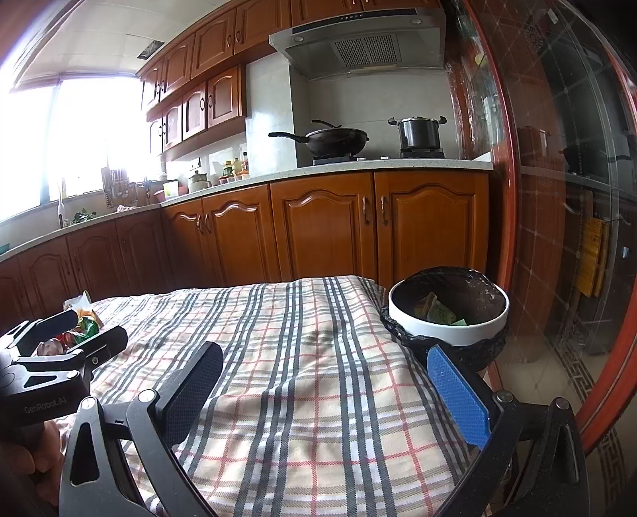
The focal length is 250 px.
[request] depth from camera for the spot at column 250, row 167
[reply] I'd say 134.6 cm.
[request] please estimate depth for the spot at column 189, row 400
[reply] 7.5 cm.
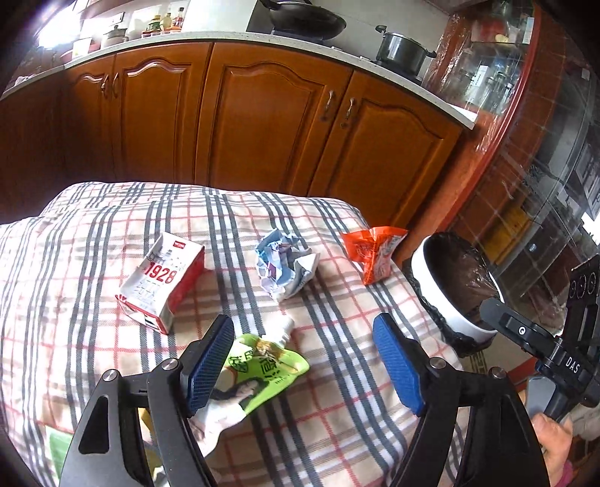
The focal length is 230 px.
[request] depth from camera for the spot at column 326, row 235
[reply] I'd say 30.1 cm.
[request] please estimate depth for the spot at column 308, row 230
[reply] 29.7 cm.
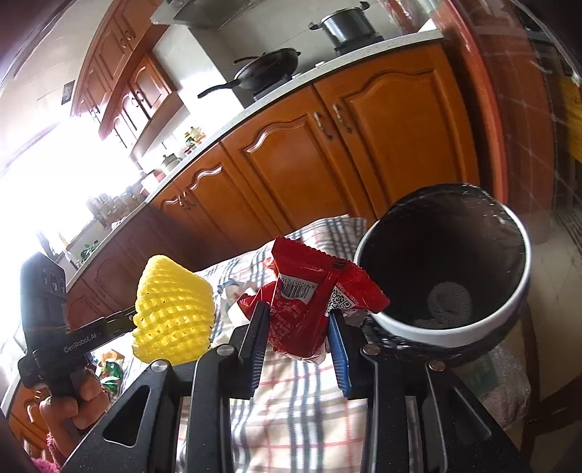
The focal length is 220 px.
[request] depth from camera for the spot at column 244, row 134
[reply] I'd say 77.8 cm.
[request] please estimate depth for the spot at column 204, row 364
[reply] 6.6 cm.
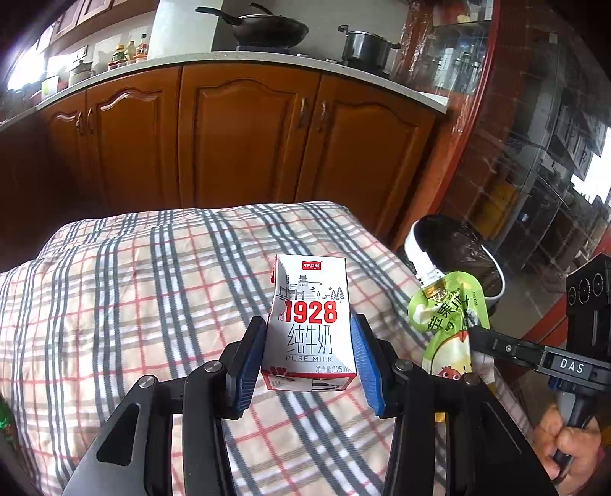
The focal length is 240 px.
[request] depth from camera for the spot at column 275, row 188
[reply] I'd say 83.7 cm.
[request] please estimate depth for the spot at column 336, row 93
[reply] 61.5 cm.
